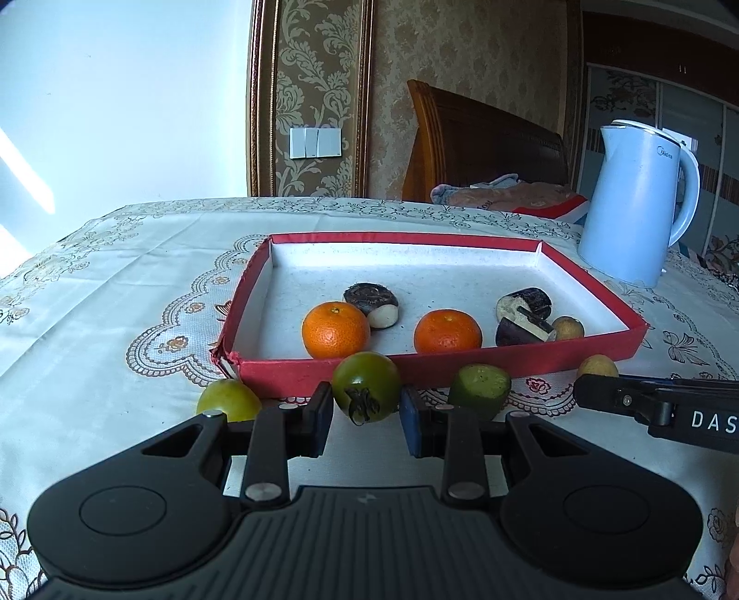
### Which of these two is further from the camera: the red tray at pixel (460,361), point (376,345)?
Point (376,345).

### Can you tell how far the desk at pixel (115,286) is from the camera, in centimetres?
29.5 centimetres.

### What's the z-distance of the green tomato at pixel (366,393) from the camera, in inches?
5.4 inches.

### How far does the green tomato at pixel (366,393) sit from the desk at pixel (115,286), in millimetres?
312 millimetres.

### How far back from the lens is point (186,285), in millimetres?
307 millimetres.

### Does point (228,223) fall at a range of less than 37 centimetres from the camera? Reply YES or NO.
NO.

